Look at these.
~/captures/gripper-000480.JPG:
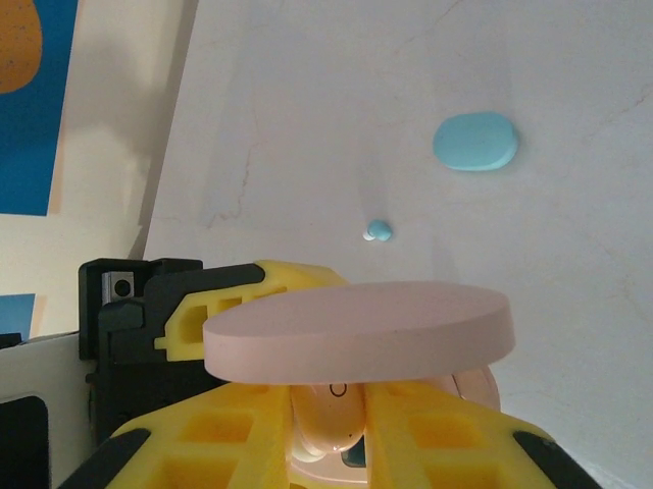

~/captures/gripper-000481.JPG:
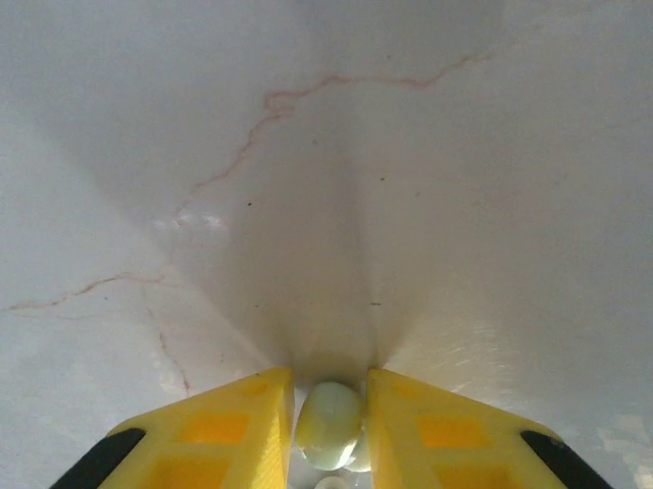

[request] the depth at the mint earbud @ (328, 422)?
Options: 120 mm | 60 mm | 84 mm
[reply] 84 mm
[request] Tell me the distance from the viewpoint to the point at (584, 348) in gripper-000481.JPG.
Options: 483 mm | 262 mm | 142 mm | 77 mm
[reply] 77 mm
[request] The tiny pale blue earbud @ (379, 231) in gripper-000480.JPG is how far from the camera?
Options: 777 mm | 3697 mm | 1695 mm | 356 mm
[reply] 356 mm
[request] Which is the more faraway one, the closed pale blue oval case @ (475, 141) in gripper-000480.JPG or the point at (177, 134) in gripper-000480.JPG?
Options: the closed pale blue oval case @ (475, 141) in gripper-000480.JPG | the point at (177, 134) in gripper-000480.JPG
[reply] the point at (177, 134) in gripper-000480.JPG
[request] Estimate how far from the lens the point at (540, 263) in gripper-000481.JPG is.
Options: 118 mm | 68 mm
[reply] 68 mm
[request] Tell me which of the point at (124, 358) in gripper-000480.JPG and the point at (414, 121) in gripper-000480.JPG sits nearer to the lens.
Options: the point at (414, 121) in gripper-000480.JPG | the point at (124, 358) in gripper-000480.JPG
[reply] the point at (124, 358) in gripper-000480.JPG
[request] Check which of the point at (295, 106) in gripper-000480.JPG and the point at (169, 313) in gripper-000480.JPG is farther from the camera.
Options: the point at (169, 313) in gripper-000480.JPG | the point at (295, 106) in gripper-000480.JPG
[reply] the point at (295, 106) in gripper-000480.JPG
